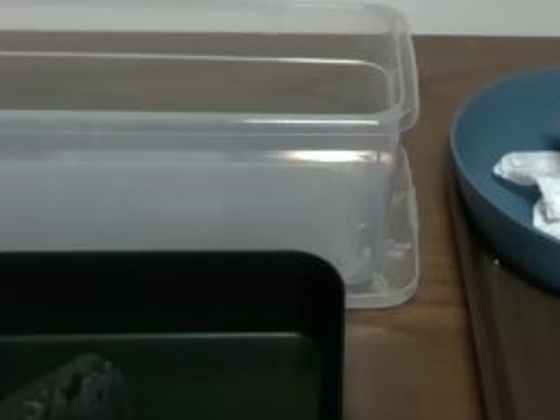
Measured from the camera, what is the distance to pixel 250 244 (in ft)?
1.09

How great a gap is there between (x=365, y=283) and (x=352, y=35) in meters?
0.14

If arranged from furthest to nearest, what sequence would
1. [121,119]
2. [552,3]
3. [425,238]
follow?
[552,3], [425,238], [121,119]

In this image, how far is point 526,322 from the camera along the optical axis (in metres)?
0.32

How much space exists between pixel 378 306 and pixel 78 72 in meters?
0.23

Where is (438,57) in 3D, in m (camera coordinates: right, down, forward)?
(0.131, -0.126, 0.559)

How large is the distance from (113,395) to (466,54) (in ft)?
1.69

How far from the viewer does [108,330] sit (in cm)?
34.0

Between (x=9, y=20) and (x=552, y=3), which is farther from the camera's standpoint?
(x=552, y=3)

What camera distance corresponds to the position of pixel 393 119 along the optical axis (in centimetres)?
28.0

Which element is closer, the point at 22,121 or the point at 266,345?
the point at 22,121

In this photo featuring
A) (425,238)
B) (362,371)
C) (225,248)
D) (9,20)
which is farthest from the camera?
(9,20)

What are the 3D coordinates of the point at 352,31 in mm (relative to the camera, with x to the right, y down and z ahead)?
(41, -100, 385)

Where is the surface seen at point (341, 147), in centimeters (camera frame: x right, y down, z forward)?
(2.6, -2.6, 29.2)

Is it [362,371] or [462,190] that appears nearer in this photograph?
[362,371]

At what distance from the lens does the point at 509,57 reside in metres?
0.55

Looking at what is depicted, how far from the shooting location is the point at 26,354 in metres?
0.34

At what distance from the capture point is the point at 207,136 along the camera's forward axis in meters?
0.29

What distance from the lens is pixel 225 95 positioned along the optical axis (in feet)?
1.41

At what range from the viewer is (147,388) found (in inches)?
12.34

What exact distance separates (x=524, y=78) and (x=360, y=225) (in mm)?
174

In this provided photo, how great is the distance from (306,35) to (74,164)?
151 mm

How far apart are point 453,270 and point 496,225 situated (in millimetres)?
36
